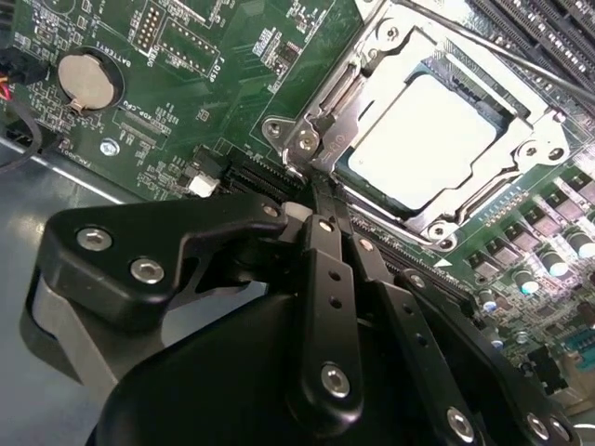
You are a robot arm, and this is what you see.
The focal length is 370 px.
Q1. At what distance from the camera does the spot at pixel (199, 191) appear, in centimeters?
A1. About 14.1 cm

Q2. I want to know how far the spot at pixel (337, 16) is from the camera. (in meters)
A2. About 0.120 m

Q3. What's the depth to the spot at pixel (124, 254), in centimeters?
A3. About 7.2 cm

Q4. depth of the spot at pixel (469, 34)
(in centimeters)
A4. About 11.8 cm

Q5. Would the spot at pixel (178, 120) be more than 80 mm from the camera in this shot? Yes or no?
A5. Yes

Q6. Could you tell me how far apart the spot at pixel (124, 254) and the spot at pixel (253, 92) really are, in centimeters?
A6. About 8.6 cm

